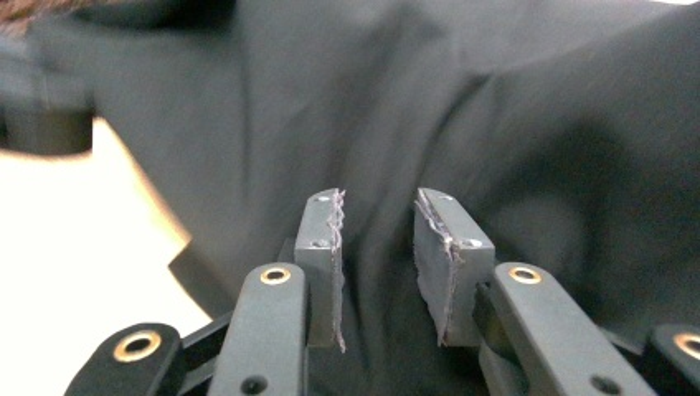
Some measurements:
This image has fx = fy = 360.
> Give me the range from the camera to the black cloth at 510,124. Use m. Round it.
0.12 meters
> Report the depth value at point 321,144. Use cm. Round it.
13 centimeters
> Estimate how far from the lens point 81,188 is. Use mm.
198 millimeters
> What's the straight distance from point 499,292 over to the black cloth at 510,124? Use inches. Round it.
3 inches
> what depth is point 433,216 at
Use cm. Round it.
9 centimeters
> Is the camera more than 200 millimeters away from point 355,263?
No
